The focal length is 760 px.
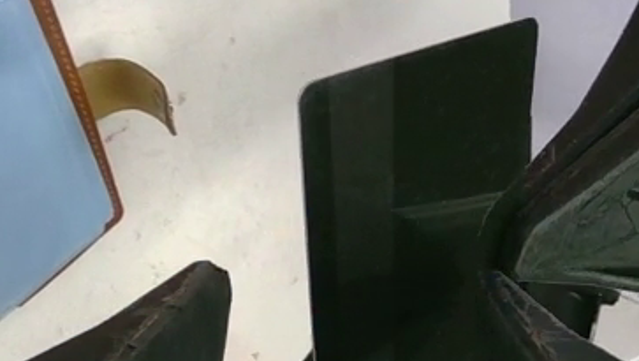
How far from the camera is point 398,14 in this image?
20.57 inches

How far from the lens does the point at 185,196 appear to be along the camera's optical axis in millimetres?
352

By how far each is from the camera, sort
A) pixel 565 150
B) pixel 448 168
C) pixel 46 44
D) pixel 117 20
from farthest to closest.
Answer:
1. pixel 117 20
2. pixel 46 44
3. pixel 565 150
4. pixel 448 168

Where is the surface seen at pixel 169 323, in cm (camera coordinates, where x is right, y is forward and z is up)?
(-2.2, 11.4, -2.1)

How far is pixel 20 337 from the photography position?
281 millimetres

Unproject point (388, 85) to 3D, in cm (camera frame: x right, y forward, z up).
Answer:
(1.2, 12.6, 1.6)

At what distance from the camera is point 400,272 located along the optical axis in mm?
145

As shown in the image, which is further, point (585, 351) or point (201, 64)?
point (201, 64)

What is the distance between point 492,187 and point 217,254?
0.245 meters

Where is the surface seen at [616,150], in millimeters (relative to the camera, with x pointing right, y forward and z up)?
(65, 161, 6)

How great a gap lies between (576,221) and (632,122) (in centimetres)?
2.7

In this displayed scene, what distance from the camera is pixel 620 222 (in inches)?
6.64

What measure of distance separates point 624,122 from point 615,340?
384 mm

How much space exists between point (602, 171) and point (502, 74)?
3.8 centimetres

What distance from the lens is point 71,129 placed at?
0.904ft

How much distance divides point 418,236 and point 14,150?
0.166 m

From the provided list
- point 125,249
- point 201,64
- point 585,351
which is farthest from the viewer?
point 201,64

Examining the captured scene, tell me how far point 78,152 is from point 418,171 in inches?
6.96

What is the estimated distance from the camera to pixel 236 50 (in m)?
0.369

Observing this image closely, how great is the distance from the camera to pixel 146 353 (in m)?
0.102

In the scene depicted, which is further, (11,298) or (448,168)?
(11,298)

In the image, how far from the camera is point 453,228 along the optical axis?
0.148 m

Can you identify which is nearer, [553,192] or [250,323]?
[553,192]
